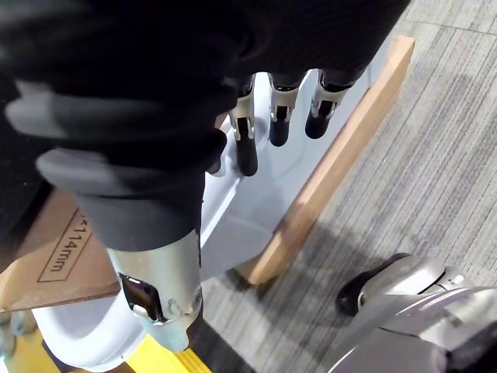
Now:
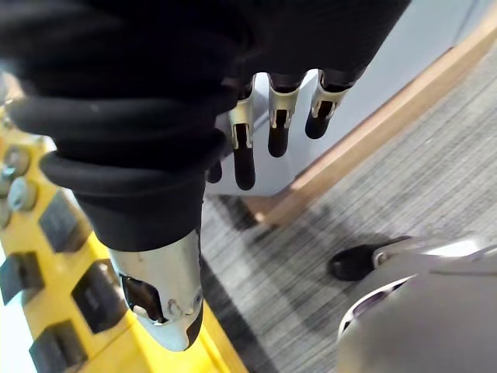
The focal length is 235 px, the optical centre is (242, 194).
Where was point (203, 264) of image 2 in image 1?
[216, 337]
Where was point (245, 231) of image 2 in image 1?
[248, 291]
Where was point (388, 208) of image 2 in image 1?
[372, 231]
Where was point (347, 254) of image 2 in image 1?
[351, 286]
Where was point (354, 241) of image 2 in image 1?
[353, 271]
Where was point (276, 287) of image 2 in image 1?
[294, 343]
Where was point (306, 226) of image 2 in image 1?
[303, 268]
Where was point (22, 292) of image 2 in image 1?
out of view
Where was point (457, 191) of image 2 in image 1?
[427, 198]
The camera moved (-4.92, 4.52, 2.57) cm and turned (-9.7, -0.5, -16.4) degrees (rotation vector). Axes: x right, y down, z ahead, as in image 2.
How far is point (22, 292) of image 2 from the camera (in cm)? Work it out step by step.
In image 1: out of view, so can't triangulate
Depth by eye ~ 55.4 cm
